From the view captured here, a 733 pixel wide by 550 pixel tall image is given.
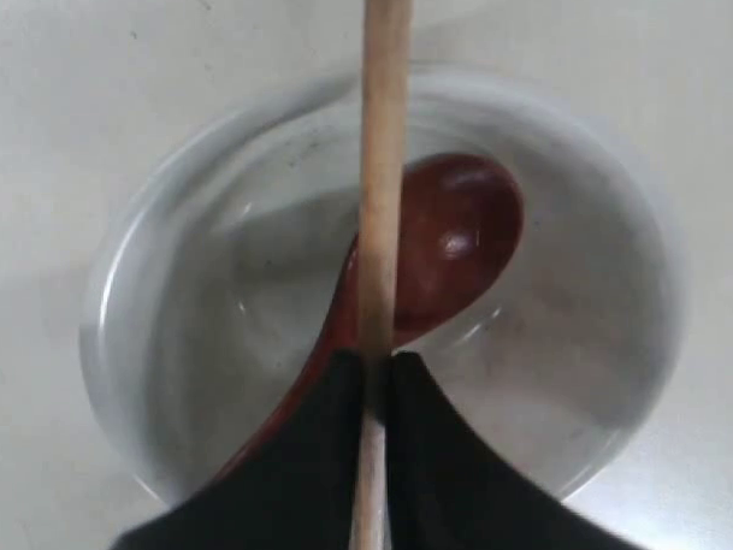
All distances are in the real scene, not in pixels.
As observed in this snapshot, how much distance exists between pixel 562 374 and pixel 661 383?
1.07 inches

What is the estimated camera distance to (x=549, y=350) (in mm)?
168

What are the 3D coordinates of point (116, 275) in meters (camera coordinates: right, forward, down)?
(-0.048, 0.113, 0.000)

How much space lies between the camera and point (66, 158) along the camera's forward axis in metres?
0.153

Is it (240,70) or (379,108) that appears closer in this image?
(379,108)

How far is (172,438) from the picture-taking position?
0.144 metres

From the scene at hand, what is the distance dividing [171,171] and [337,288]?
0.189 feet

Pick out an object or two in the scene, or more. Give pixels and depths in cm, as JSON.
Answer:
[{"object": "red-brown wooden spoon", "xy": [455, 232], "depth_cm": 14.9}, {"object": "pale wooden chopstick", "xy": [382, 163], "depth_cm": 9.9}, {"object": "bowl", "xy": [119, 293], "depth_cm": 11.8}]

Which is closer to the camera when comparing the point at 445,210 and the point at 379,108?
the point at 379,108

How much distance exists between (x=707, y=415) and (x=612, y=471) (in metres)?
0.041

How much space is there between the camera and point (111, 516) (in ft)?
0.720

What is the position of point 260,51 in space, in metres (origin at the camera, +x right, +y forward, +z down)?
(-0.026, 0.145, -0.056)

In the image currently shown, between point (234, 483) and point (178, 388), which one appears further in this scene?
point (178, 388)

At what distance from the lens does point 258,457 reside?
0.255 ft

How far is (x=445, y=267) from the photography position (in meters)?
0.152

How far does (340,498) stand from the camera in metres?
0.067

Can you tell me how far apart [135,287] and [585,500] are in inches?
7.88

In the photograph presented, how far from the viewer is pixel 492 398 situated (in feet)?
0.584
